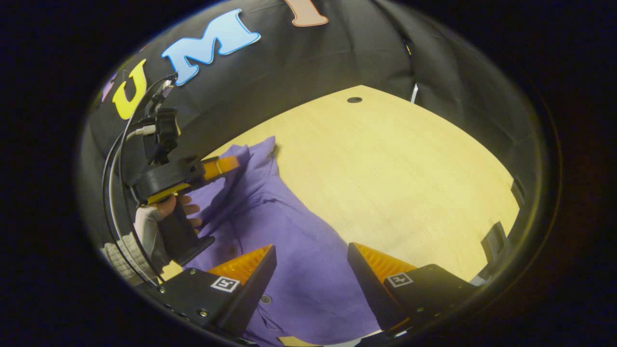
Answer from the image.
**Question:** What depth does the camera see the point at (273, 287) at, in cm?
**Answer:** 17.5 centimetres

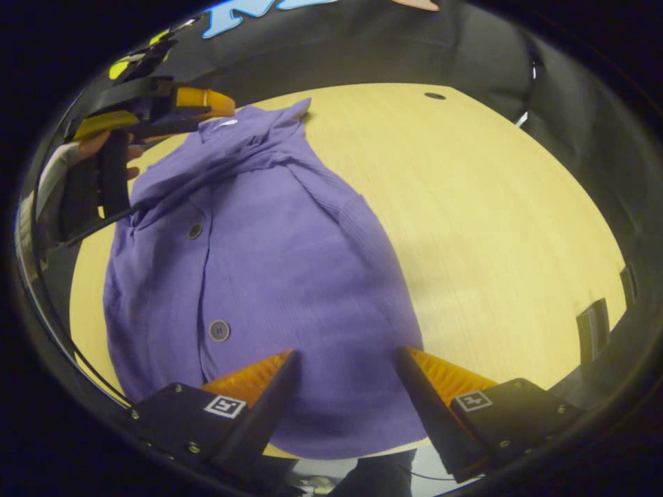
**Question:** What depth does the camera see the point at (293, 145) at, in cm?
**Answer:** 24.8 centimetres

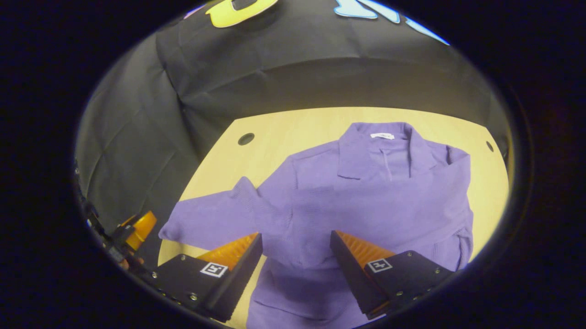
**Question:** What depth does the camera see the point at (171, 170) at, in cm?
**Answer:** 70.7 centimetres

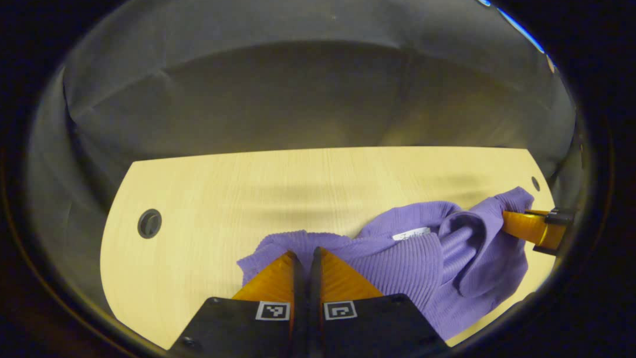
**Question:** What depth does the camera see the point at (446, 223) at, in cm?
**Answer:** 18.9 centimetres

